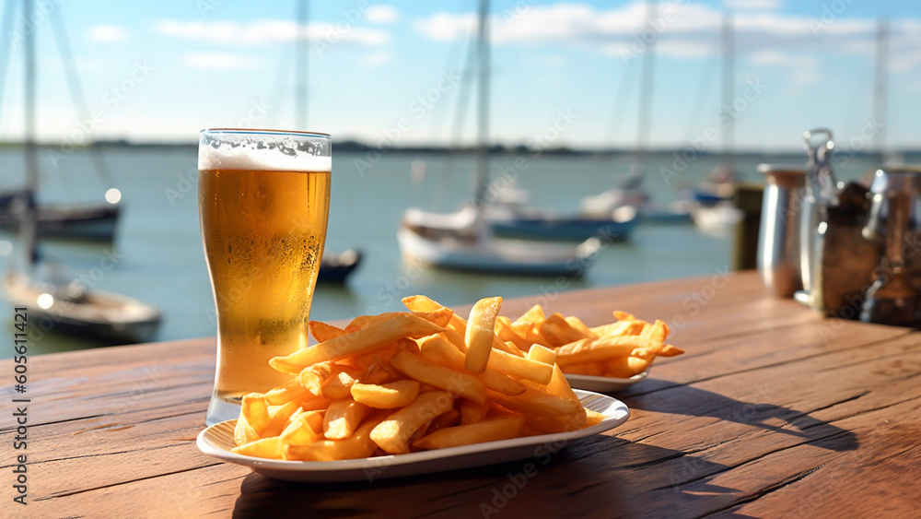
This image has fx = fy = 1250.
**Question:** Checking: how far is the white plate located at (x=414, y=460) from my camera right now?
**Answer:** 68.1 centimetres.

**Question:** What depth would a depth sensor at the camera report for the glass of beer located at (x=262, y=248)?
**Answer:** 80.6 centimetres.

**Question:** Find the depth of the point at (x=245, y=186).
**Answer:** 79.8 centimetres.

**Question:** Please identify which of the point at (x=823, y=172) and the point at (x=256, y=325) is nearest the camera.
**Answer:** The point at (x=256, y=325).

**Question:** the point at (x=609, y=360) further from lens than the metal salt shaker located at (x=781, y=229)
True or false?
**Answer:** False.

